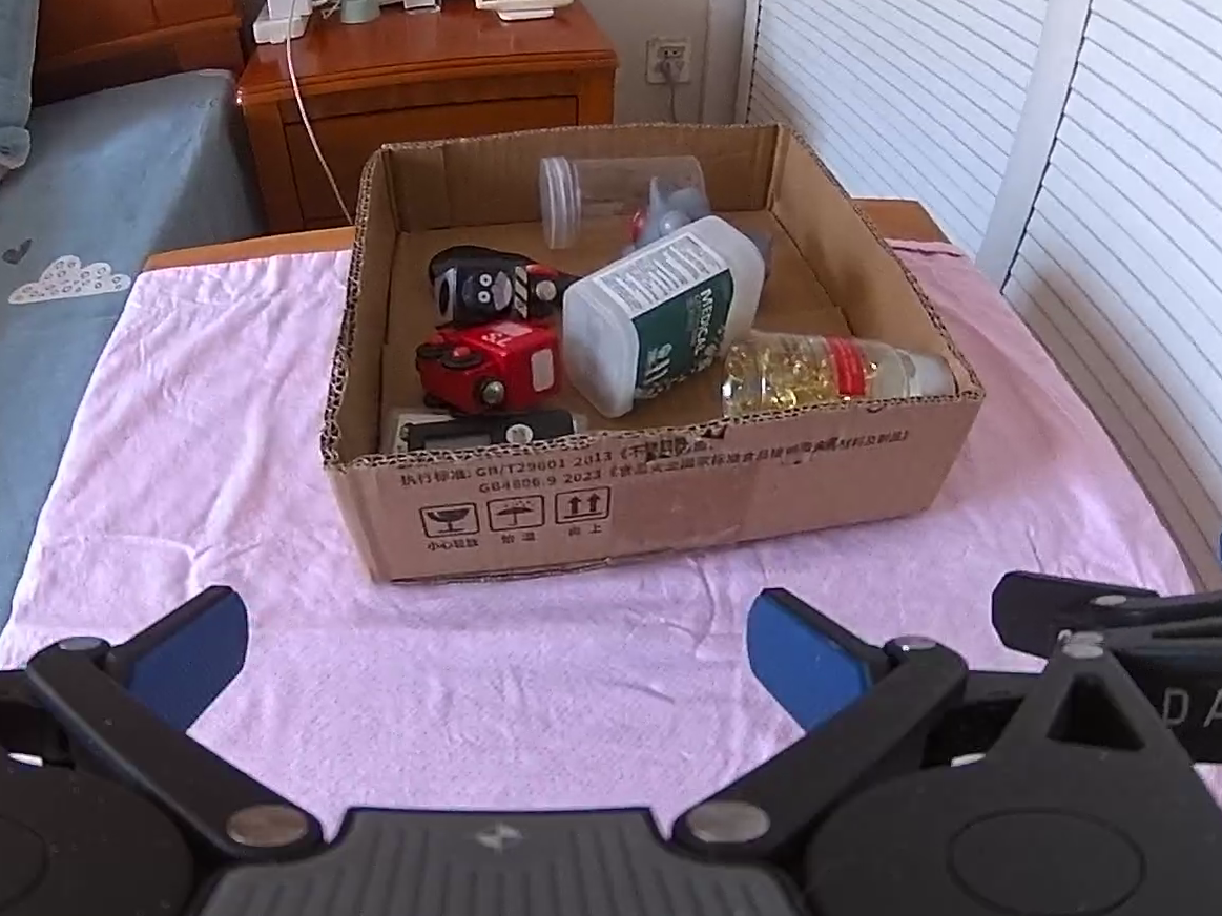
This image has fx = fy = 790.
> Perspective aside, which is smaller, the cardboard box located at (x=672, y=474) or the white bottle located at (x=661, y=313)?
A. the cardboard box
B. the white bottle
B
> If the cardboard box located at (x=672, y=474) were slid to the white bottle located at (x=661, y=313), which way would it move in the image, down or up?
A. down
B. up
B
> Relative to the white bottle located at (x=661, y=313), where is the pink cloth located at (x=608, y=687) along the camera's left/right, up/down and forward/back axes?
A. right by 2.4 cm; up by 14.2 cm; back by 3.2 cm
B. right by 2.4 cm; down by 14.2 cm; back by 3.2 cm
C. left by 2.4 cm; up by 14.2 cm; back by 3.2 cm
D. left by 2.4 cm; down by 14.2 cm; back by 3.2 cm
D
